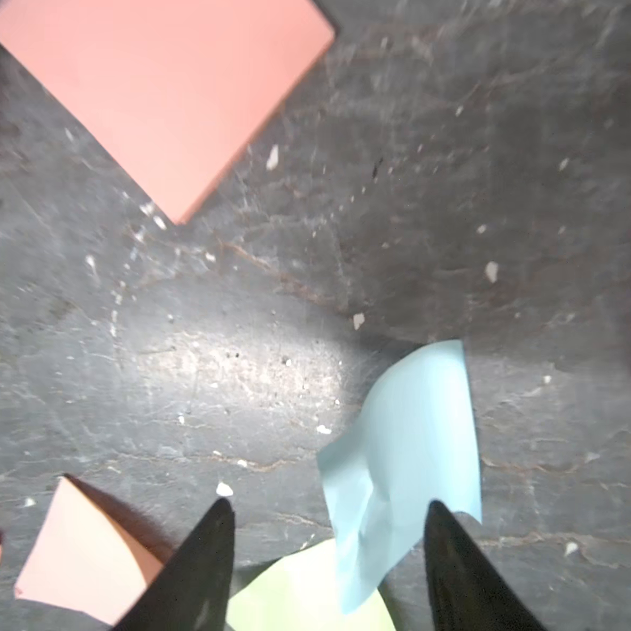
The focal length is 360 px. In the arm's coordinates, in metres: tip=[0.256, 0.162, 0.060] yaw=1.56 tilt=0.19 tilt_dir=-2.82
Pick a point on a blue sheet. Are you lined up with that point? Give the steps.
Blue sheet: pixel (433, 440)
Spot straight below the gripper: (344, 403)
Gap right in the image ~ 0.036 m
Gap up in the image ~ -0.010 m
Image right, in the arm's axes = (cos(yaw), sin(yaw)) = (cos(1.56), sin(1.56)) = (0.011, 1.000)
Image up, in the arm's axes = (-sin(yaw), cos(yaw)) = (-1.000, 0.011)
Move = gap right * image right + gap up * image up = 0.036 * (0.011, 1.000) + (-0.010) * (-1.000, 0.011) = (0.010, 0.036) m
New position = tip + move = (0.256, 0.162) + (0.010, 0.036) = (0.266, 0.198) m
Distance to move = sqrt(0.010**2 + 0.036**2) = 0.037 m
Lined up (within 0.02 m)? 0.037 >= 0.02, so no
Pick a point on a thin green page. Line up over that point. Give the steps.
Thin green page: pixel (290, 600)
Spot straight below the gripper: (344, 403)
Gap right in the image ~ -0.026 m
Gap up in the image ~ -0.105 m
Image right, in the arm's axes = (cos(yaw), sin(yaw)) = (cos(1.56), sin(1.56)) = (0.011, 1.000)
Image up, in the arm's axes = (-sin(yaw), cos(yaw)) = (-1.000, 0.011)
Move = gap right * image right + gap up * image up = -0.026 * (0.011, 1.000) + (-0.105) * (-1.000, 0.011) = (0.105, -0.027) m
New position = tip + move = (0.256, 0.162) + (0.105, -0.027) = (0.361, 0.135) m
Distance to move = sqrt(0.105**2 + (-0.027)**2) = 0.108 m
Lined up before moving (within 0.02 m)? 0.108 >= 0.02, so no
